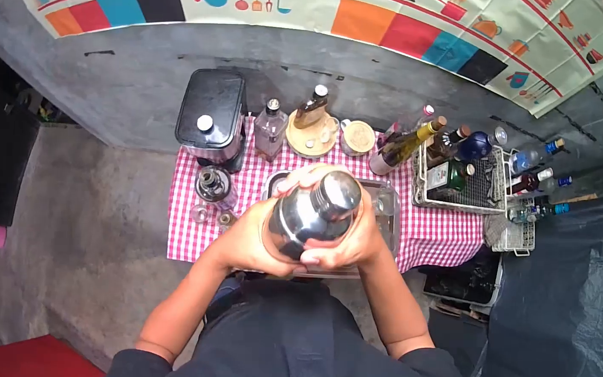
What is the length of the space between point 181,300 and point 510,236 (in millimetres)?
1157

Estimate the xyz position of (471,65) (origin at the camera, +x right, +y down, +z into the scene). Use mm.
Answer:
(412, -288, 478)

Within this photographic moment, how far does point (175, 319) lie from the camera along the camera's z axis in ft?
1.014

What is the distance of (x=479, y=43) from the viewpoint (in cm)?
40.2

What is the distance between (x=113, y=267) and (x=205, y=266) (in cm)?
142.6

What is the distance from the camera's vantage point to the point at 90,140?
1.347 metres

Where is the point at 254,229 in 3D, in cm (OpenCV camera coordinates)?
(-5.5, 4.8, 30.0)

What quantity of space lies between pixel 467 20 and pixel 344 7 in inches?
9.88

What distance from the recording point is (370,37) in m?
0.477

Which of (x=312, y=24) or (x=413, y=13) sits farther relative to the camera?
(x=312, y=24)

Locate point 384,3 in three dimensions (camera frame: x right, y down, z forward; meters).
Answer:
(0.157, -0.334, 0.376)

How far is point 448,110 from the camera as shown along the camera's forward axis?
0.673m

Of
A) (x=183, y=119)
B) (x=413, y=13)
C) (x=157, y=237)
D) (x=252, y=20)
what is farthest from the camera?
(x=157, y=237)

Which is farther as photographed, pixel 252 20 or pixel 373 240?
pixel 252 20

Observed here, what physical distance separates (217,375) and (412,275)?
1588 millimetres

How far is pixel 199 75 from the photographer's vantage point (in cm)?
55.5

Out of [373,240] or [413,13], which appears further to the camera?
[413,13]

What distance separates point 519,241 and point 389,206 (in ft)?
2.297

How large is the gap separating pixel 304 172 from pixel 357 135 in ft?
1.853

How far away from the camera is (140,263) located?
1277 mm

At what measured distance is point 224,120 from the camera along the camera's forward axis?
0.540 metres

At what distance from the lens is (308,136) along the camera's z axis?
2.535 ft

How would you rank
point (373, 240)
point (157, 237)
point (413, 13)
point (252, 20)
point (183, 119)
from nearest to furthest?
1. point (373, 240)
2. point (413, 13)
3. point (252, 20)
4. point (183, 119)
5. point (157, 237)
